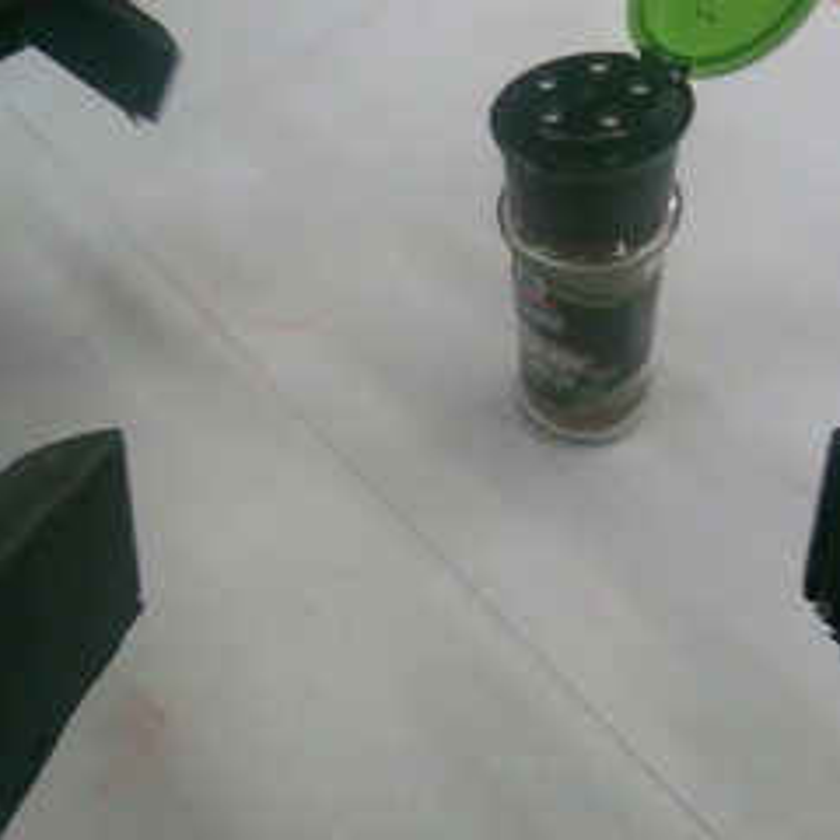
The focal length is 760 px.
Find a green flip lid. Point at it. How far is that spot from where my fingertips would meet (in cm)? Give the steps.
Where the fingertips would meet: at (461, 463), depth: about 11.2 cm
Green flip lid: at (708, 36), depth: about 15.8 cm
Ahead = object depth - fingertip depth = 15.8 - 11.2 = 4.6 cm
Right of the fingertips: about 5.5 cm
Down from the fingertips: about -8.6 cm
Straight-line distance = sqrt(ahead^2 + right^2 + down^2) = sqrt(4.6^2 + 5.5^2 + (-8.6)^2) = 11.2 cm
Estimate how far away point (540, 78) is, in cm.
16.1
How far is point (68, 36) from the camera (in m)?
0.204
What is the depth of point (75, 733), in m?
0.207
